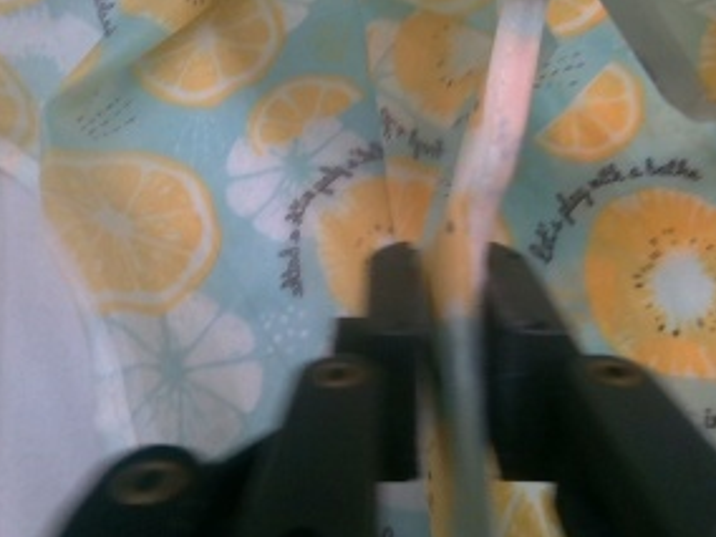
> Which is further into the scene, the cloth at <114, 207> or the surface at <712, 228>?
the cloth at <114, 207>
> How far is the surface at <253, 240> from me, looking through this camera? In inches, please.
roughly 5.8 in
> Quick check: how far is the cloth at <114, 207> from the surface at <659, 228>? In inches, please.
roughly 5.7 in
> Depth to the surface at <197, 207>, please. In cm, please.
roughly 15.2 cm
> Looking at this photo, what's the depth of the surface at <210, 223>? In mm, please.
roughly 150 mm
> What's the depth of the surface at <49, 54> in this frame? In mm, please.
roughly 169 mm
